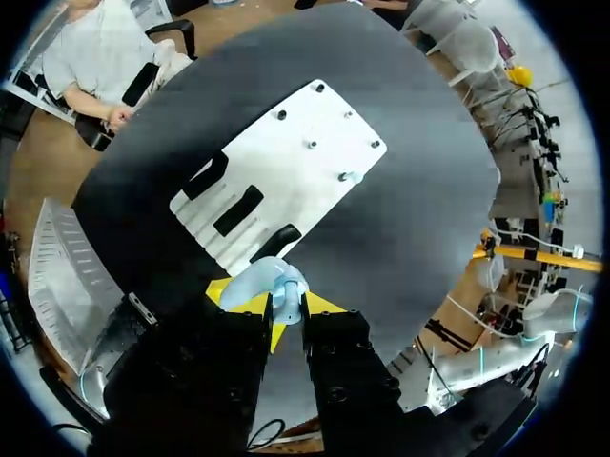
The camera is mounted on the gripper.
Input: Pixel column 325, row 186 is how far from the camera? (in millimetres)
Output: 268 millimetres.
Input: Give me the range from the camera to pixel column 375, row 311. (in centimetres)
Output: 29.3 centimetres.
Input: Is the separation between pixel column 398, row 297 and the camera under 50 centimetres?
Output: Yes.
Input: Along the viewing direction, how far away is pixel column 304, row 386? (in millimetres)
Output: 279 millimetres.
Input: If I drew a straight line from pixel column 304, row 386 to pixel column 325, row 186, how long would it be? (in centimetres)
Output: 35.0 centimetres.
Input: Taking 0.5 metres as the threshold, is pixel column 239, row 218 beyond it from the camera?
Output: No.
